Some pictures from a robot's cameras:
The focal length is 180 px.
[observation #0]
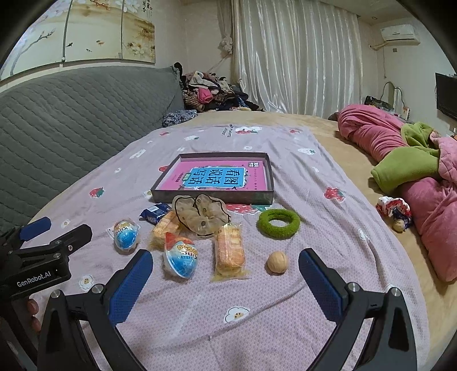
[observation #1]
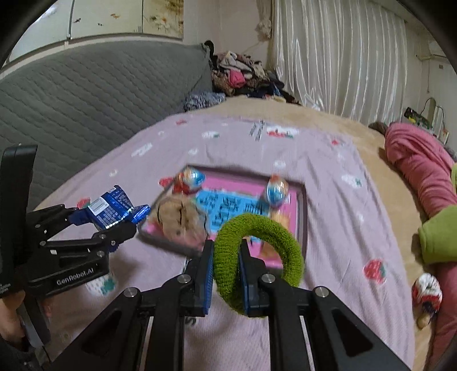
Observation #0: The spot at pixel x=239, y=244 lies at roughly 258mm from the camera.
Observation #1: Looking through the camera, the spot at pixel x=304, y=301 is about 60mm away.
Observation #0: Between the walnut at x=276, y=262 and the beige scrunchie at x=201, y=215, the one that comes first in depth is the walnut.
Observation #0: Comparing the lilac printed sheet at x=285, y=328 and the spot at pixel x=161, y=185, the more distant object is the spot at pixel x=161, y=185.
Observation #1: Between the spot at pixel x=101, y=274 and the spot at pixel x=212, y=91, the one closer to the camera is the spot at pixel x=101, y=274.
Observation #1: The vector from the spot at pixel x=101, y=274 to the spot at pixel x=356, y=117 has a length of 2901mm.
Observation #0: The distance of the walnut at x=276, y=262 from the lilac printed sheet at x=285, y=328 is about 98mm.
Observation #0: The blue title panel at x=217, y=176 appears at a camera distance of 501mm.
